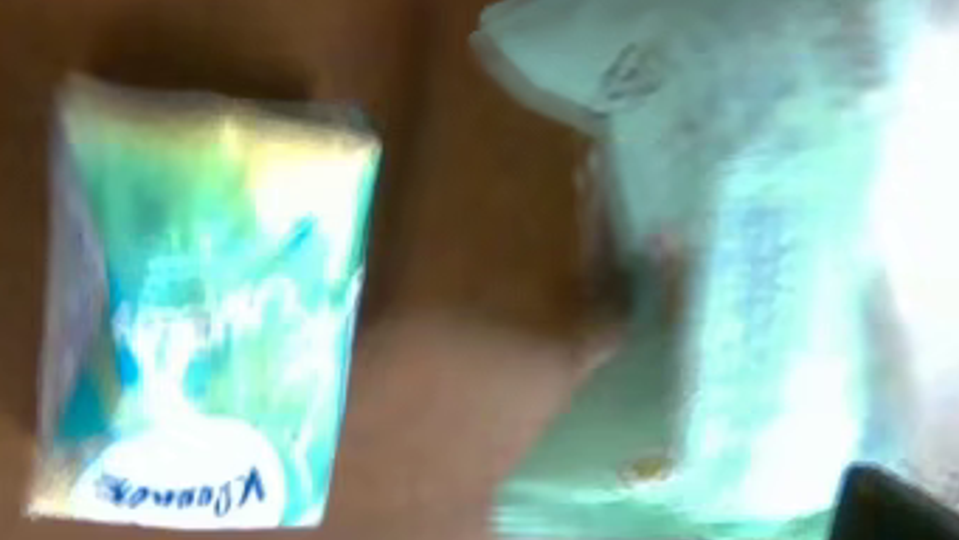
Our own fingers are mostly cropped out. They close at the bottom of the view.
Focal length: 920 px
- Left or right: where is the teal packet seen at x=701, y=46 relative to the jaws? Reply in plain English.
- For the teal packet seen at x=701, y=46, it's right.
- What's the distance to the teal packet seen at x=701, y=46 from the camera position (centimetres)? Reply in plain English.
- About 15.2 cm.
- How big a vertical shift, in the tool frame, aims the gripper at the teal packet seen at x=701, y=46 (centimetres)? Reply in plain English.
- Around 2.9 cm up, I think.
